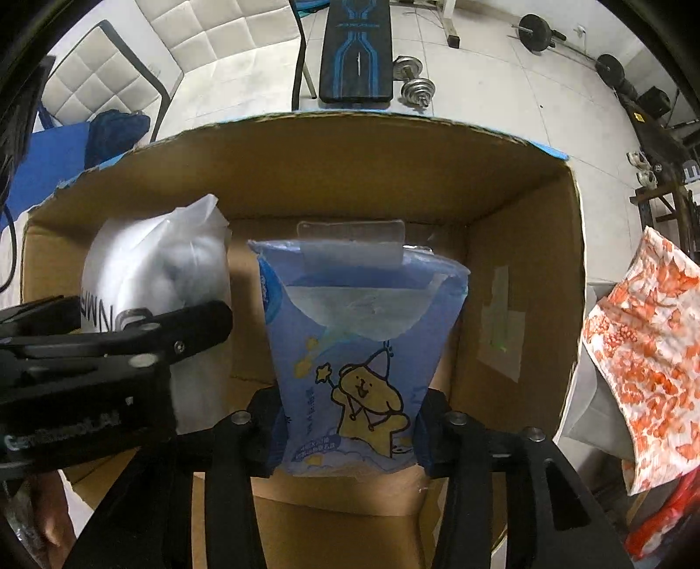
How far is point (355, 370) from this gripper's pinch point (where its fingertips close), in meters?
0.052

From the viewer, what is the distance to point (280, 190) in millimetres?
123

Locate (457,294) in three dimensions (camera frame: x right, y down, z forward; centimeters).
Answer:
(3.2, -0.1, 7.4)

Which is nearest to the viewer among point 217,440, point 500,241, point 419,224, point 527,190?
point 217,440

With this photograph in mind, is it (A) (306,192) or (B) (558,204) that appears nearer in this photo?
(B) (558,204)

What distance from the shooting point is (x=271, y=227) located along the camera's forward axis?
0.557 feet

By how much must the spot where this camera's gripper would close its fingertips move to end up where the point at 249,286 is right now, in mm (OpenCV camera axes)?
(-68, -44, 45)

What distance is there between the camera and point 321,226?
0.168 m

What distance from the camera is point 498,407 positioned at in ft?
0.338

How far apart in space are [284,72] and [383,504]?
2.714 ft

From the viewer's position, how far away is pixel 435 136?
68 millimetres

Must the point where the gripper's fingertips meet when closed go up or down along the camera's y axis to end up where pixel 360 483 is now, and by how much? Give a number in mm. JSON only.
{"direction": "down", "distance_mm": 110}

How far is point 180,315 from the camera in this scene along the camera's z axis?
8.3 centimetres

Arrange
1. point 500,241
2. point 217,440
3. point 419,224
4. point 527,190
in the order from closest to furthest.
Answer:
point 217,440 → point 527,190 → point 500,241 → point 419,224

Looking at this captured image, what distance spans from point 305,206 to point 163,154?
0.285ft

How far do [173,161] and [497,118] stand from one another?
1.278 metres

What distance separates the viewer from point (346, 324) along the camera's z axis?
7.6 cm

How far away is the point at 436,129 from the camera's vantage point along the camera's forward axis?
65 millimetres

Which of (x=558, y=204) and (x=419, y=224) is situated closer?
(x=558, y=204)

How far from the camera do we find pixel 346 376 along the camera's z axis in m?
0.079

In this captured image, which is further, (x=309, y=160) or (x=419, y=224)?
(x=419, y=224)

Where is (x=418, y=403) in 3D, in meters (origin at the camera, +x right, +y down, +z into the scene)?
(0.023, 0.035, 0.081)

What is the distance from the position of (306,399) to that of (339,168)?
87mm

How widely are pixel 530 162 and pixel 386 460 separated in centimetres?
12.0

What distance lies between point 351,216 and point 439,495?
20.1 centimetres

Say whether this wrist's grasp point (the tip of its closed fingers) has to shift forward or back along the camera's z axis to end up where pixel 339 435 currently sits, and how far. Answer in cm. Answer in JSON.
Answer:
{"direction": "back", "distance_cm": 4.3}

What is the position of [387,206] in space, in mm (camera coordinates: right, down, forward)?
(22, -50, 140)
